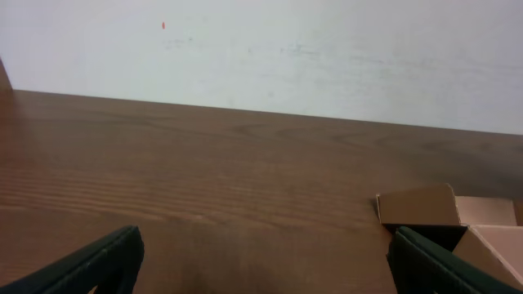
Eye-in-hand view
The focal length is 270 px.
The lateral offset of the box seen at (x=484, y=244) from the gripper fingertips is 17.1 cm right.
To point straight at the box, the robot's hand shifts in its camera picture down.
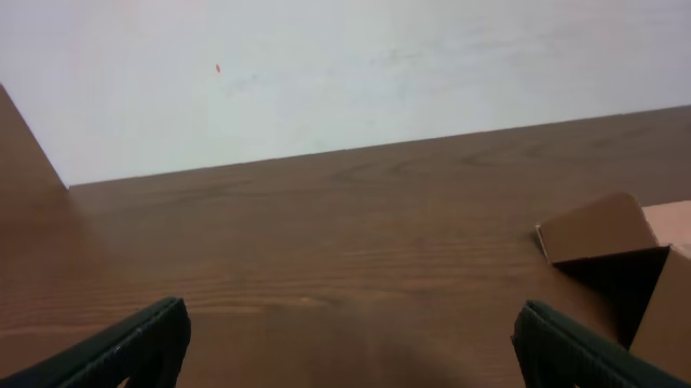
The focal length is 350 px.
The lateral offset of the box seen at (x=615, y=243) from the gripper fingertips is 18.7 cm right.
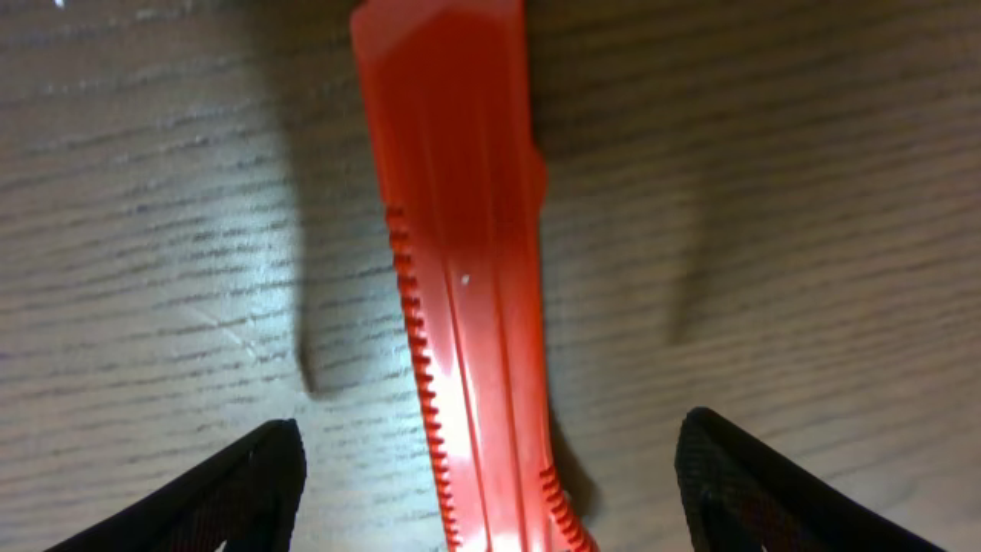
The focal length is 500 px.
The lateral offset of the red utility knife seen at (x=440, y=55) from the gripper fingertips is 0.6 cm left.
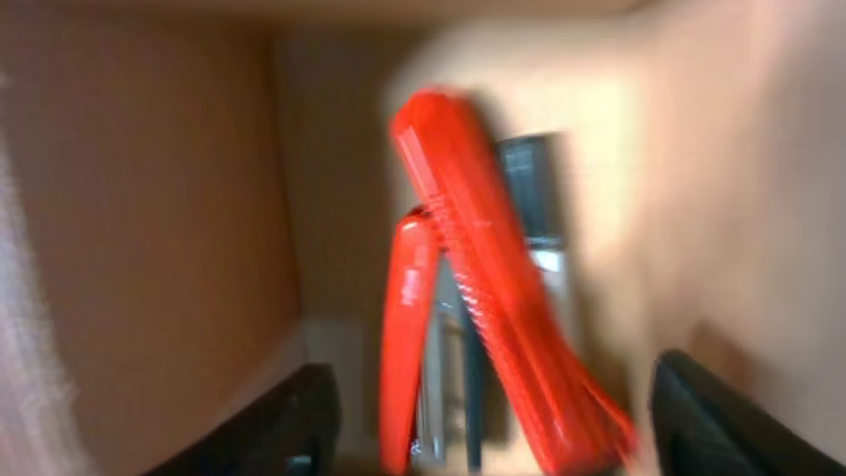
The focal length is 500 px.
The lateral offset of the red cutter from the gripper fingertips is 3.0 cm right.
